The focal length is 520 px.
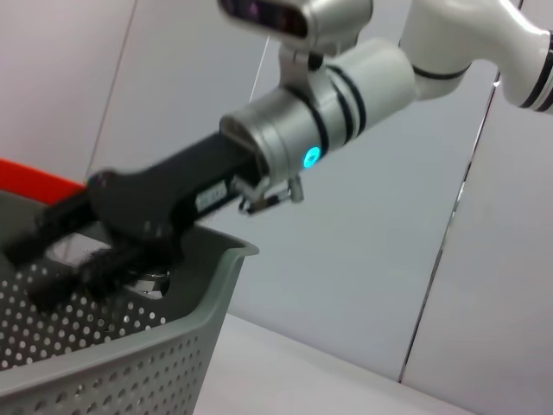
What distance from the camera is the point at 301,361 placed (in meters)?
0.763

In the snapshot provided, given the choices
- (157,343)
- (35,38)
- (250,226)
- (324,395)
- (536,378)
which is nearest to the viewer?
(157,343)

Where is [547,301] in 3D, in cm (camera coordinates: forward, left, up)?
(75.2, -39.1, -12.8)

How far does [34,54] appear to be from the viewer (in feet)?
1.589

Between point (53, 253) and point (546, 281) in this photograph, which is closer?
point (53, 253)

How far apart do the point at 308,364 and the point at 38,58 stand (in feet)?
1.717

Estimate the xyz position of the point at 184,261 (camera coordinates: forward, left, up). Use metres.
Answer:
(0.382, 0.063, -0.037)

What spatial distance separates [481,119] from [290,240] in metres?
0.351

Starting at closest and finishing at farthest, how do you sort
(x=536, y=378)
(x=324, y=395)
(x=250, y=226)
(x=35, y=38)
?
(x=35, y=38) → (x=324, y=395) → (x=536, y=378) → (x=250, y=226)

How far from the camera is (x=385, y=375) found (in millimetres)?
815

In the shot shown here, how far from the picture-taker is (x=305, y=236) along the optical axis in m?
0.882

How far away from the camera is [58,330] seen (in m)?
0.409

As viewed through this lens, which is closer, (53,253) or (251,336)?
(53,253)

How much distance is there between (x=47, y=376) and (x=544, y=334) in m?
0.752

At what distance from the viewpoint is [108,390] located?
0.217 m

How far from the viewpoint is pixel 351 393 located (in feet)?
2.266

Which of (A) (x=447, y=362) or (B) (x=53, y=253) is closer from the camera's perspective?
(B) (x=53, y=253)

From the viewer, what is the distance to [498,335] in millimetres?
770

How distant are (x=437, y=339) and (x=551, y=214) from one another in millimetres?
242

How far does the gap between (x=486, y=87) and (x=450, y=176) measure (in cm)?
14.2

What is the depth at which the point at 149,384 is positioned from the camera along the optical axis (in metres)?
0.252

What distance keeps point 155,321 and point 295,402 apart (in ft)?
0.940

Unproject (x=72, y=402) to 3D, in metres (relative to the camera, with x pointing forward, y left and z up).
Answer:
(0.196, 0.073, -0.071)
